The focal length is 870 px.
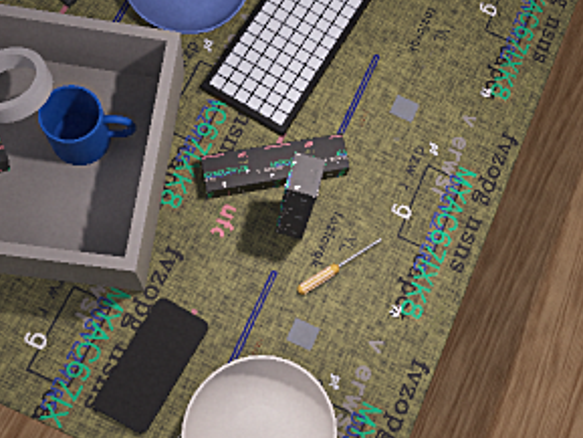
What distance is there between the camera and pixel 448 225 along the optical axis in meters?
1.155

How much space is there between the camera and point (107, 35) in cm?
107.2

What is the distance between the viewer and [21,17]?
1.058 metres

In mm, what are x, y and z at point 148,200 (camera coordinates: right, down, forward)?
(-162, -22, 1010)

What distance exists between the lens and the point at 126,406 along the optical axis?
1058 mm

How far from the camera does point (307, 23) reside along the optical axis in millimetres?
1203

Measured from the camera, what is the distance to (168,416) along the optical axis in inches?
41.99

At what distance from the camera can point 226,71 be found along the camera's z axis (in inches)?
46.10

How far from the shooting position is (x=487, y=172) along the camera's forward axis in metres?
1.179
